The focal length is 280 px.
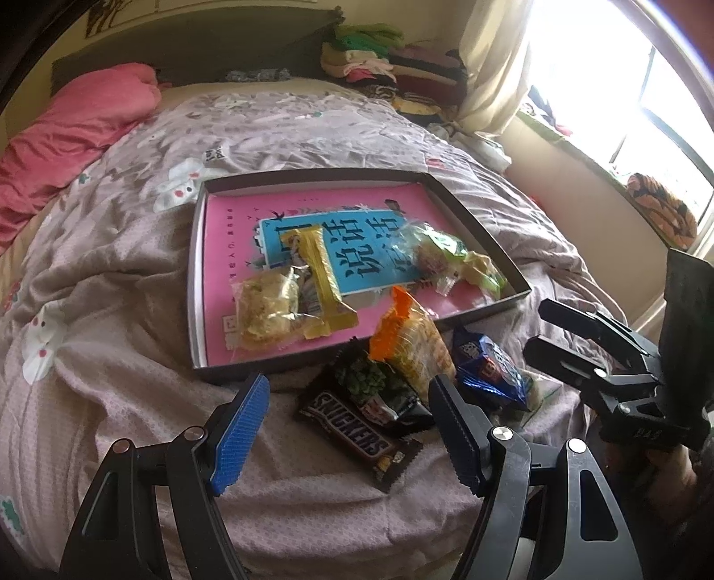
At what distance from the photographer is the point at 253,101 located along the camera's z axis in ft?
2.00

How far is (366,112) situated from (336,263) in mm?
767

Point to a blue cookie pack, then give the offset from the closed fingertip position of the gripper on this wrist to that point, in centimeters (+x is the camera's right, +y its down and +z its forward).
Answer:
[488, 368], offset (9.6, 0.9, 4.2)

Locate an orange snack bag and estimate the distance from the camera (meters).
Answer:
(413, 341), 0.143 meters

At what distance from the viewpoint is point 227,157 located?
35.6 cm

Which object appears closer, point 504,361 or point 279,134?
point 504,361

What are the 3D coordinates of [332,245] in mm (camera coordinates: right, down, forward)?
(-18, -58, 262)

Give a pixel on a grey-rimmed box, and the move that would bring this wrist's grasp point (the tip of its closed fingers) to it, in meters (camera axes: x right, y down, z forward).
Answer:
[196, 286], offset (-0.119, -0.050, 0.058)

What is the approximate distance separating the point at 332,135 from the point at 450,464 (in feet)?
1.95

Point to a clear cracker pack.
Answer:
[267, 308]

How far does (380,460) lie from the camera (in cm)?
14.9

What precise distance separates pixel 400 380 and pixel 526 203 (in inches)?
20.24

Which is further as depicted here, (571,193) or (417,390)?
(571,193)

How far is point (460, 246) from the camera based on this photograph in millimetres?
259

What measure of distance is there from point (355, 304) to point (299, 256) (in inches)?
2.35

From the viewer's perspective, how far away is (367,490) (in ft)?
0.46

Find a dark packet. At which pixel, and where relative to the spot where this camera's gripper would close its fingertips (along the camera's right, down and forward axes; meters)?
(379, 392), offset (0.016, 0.014, 0.017)

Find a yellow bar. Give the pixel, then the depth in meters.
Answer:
(323, 272), 0.205 meters

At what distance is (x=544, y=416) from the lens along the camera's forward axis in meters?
0.19

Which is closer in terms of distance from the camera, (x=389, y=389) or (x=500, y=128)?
(x=389, y=389)

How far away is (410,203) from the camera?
0.34 m

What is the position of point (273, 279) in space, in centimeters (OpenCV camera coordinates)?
(-5.4, -1.8, 18.7)

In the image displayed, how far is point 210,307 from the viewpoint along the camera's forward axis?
19.6 centimetres
